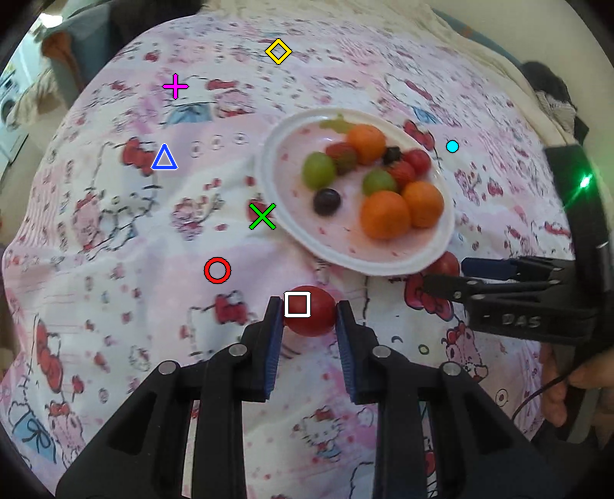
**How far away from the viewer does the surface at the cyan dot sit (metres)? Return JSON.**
{"answer_m": 0.267}

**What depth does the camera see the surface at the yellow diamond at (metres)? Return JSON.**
{"answer_m": 0.317}

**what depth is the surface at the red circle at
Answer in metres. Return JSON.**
{"answer_m": 0.151}

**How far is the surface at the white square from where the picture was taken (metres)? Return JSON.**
{"answer_m": 0.123}

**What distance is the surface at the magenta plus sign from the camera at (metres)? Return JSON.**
{"answer_m": 0.225}

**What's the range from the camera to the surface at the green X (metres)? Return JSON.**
{"answer_m": 0.183}

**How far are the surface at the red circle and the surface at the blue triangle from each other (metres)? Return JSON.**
{"answer_m": 0.129}

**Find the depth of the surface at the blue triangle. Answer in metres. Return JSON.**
{"answer_m": 0.182}

